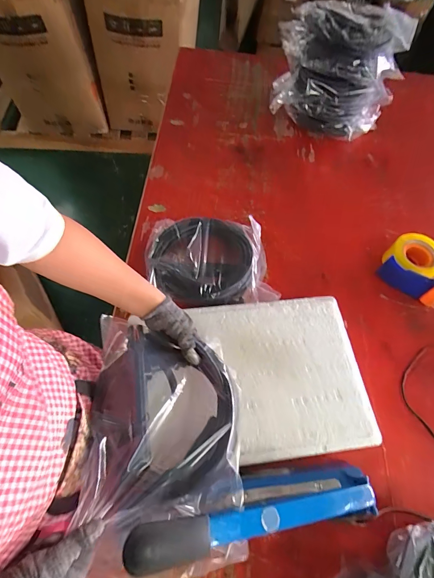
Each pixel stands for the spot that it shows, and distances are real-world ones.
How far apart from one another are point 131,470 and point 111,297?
0.24 meters

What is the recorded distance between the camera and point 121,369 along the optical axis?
0.47 meters

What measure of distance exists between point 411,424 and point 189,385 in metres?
0.44

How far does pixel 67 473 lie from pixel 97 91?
73.23 inches

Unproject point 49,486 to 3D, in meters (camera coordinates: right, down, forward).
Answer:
(-0.191, 0.224, 0.346)

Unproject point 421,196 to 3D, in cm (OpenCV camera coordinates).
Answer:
(51.9, -23.5, 78.9)

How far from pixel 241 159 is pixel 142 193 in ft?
1.03

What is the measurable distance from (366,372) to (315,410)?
0.591 ft

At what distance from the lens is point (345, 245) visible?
765 mm

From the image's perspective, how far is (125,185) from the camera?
1.76 metres

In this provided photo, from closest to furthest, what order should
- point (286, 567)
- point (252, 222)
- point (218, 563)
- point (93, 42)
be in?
point (218, 563)
point (286, 567)
point (252, 222)
point (93, 42)

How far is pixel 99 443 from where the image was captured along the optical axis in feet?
1.37

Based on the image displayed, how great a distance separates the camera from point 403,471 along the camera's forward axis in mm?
545

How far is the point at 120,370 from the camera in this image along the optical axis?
0.47 metres

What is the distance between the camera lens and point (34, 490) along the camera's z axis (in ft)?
1.05

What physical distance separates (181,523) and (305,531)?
1.030 ft

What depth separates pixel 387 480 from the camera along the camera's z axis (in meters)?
0.54

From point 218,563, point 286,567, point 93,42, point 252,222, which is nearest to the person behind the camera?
point 218,563

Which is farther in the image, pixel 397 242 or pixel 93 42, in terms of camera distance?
pixel 93 42

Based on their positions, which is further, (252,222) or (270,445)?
(252,222)

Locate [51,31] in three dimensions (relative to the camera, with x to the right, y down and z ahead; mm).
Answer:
(-745, -1158, 1390)

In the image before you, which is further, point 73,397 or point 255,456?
point 255,456

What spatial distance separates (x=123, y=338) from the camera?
48.0cm
